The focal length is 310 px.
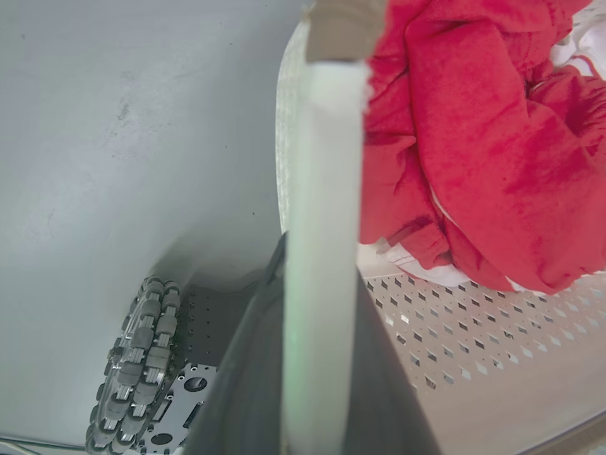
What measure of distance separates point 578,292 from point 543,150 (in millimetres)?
139

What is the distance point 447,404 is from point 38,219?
0.281 meters

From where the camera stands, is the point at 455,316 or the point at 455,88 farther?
the point at 455,316

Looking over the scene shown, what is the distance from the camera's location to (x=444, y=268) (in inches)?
9.47

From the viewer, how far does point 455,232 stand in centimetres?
22.3

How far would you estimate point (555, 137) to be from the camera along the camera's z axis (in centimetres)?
18.7

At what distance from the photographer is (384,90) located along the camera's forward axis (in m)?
0.181

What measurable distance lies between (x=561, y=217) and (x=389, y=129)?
0.414 feet

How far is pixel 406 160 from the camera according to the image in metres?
0.200

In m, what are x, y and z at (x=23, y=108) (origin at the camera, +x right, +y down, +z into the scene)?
(-0.153, -0.065, 0.168)

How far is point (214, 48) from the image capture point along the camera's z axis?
177 millimetres

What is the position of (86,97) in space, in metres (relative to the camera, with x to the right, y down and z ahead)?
(-0.118, -0.071, 0.168)

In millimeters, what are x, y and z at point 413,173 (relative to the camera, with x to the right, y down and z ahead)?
(75, -37, 206)

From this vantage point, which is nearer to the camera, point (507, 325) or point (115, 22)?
point (115, 22)

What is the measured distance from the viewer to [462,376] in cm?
20.2

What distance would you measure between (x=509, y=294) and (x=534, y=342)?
0.147ft

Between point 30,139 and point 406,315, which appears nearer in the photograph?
point 30,139

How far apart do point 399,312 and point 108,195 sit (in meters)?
0.220

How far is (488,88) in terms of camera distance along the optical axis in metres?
0.171

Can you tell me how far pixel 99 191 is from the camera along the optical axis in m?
0.194

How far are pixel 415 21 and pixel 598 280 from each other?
0.261 m
